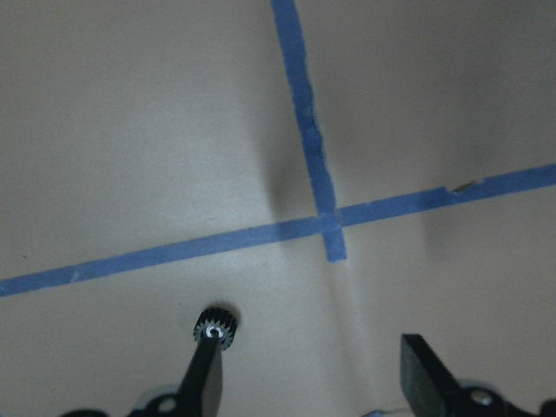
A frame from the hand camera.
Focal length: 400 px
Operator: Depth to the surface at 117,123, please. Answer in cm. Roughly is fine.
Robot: I'd say 19 centimeters.
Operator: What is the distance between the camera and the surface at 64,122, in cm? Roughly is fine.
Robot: Maybe 19 centimeters.
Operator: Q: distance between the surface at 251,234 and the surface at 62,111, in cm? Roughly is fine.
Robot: 11 centimeters
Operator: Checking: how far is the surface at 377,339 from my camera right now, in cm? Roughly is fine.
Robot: The surface at 377,339 sits about 22 centimeters away.
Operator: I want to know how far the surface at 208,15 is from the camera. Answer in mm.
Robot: It's 167 millimeters away.
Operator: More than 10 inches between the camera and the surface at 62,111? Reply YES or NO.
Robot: NO.
